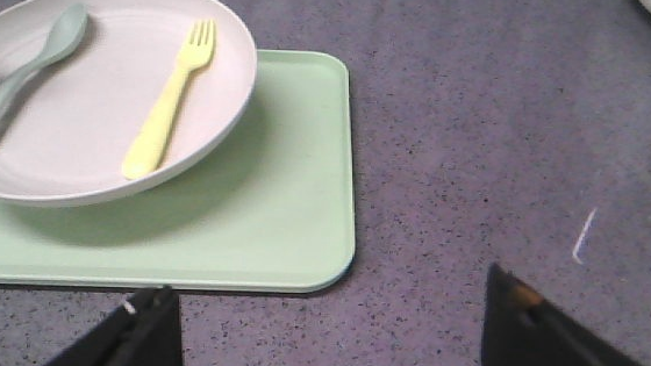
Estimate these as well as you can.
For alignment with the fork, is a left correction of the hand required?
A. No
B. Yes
B. Yes
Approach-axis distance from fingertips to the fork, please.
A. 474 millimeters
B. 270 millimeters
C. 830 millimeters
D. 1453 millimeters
B. 270 millimeters
